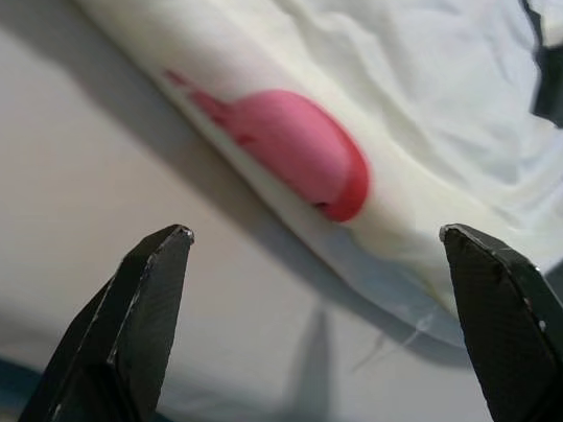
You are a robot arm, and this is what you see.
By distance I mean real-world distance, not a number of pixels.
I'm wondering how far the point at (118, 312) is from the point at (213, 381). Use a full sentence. The distance from the point at (213, 381) to the point at (118, 312) is 0.082 m.
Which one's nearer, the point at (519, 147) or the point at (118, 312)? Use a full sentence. The point at (519, 147) and the point at (118, 312) differ in depth, and the closer of them is the point at (118, 312).
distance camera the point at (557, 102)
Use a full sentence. The camera depth at the point at (557, 102) is 0.229 m.
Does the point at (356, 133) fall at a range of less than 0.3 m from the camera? Yes.
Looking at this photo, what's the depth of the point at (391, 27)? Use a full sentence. In this image, the depth of the point at (391, 27) is roughly 0.154 m.
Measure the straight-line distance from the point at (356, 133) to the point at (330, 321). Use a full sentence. In the real scene, the point at (356, 133) and the point at (330, 321) are separated by 0.078 m, point to point.
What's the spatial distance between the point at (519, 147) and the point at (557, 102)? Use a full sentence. distance from the point at (519, 147) to the point at (557, 102) is roughly 0.057 m
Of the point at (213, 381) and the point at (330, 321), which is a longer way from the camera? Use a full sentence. Of the point at (213, 381) and the point at (330, 321), the one farther from the camera is the point at (330, 321).
